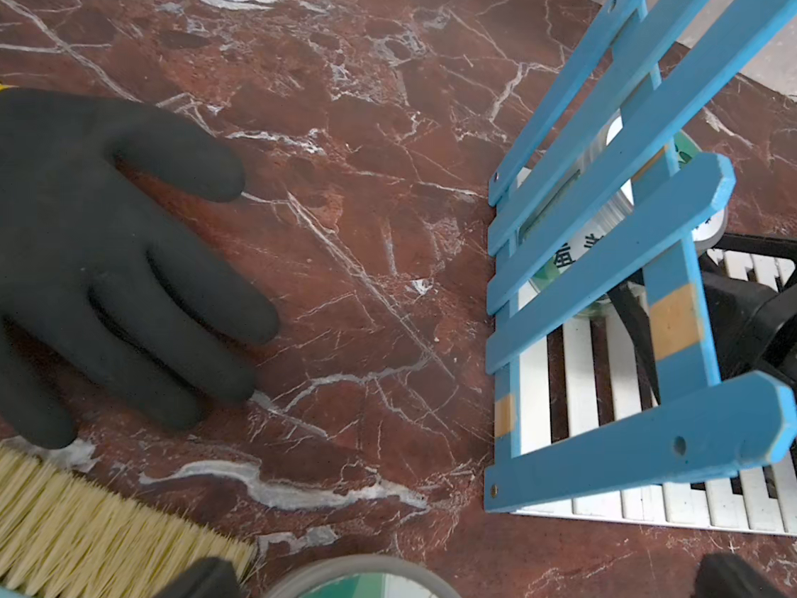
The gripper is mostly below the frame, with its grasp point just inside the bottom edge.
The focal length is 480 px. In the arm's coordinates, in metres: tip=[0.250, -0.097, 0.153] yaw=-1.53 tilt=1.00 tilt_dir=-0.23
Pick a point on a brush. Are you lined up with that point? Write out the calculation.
Brush: at (25, 526)
Going straight down, the gripper lands at: (389, 577)
Error right in the image ≈ -0.117 m
Error up in the image ≈ 0.015 m
Image right, in the arm's axes = (cos(yaw), sin(yaw)) = (cos(-1.53), sin(-1.53)) = (0.041, -0.999)
Image up, in the arm's axes = (-sin(yaw), cos(yaw)) = (0.999, 0.041)
Move = error right × image right + error up × image up = -0.117 × (0.041, -0.999) + 0.015 × (0.999, 0.041) = (0.010, 0.117) m
New position = tip + move = (0.250, -0.097) + (0.010, 0.117) = (0.260, 0.020) m
Distance to move = √(0.010² + 0.117²) = 0.117 m
Lined up (within 0.02 m)? 0.117 ≥ 0.02, so no
